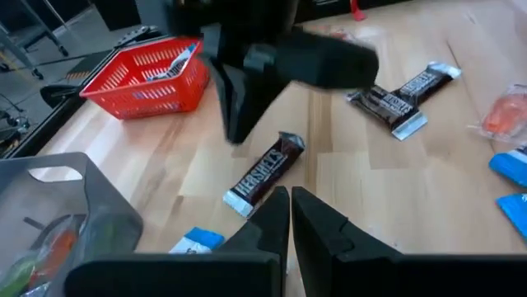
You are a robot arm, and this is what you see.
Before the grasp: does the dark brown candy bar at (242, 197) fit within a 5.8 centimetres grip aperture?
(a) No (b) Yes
(b) Yes
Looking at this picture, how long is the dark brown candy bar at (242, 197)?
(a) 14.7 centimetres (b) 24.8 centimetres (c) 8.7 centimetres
(c) 8.7 centimetres
